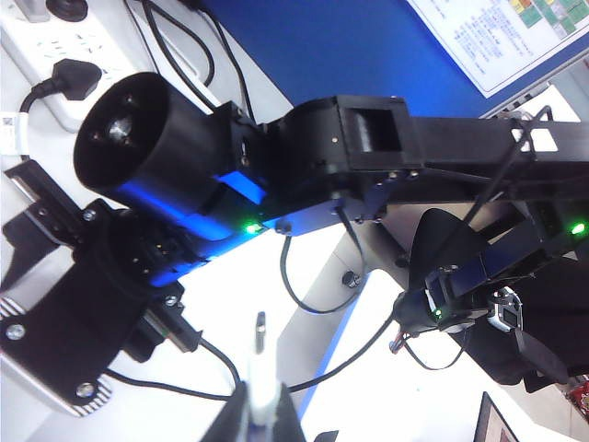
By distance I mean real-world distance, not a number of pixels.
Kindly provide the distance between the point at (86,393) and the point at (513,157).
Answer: 11.1 inches
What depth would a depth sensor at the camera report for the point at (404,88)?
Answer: 23.7 inches
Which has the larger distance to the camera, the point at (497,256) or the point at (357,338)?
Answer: the point at (357,338)
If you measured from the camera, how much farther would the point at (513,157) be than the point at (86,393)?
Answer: 2.1 inches
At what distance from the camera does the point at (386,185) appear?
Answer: 8.8 inches
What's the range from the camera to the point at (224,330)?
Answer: 17.6 inches
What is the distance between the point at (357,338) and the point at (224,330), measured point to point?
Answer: 8.5 inches
